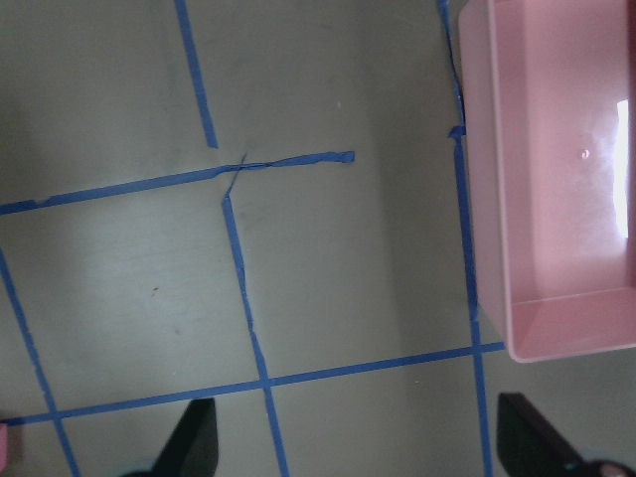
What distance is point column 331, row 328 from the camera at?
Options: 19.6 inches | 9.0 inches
19.6 inches
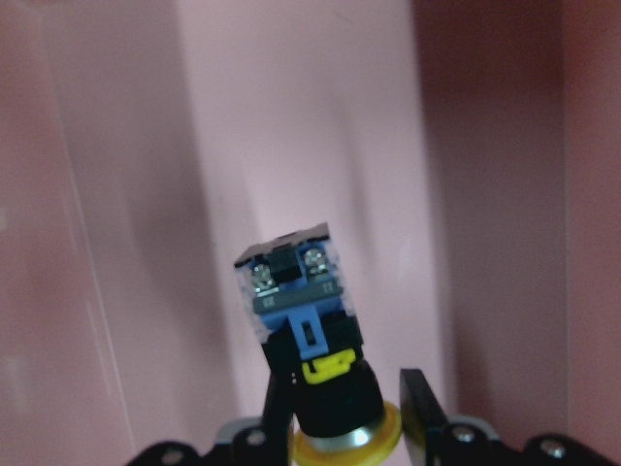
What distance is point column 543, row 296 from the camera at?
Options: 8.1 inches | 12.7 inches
8.1 inches
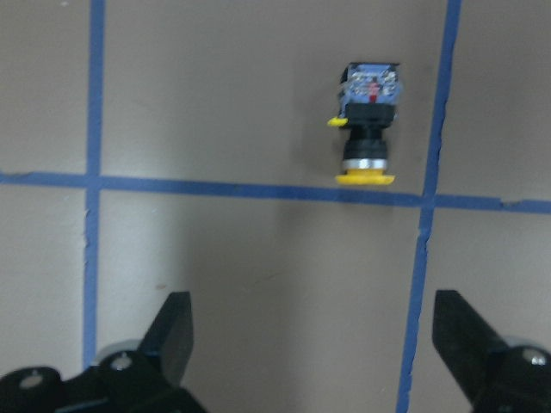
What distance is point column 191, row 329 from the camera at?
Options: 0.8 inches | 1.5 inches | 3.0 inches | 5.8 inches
5.8 inches
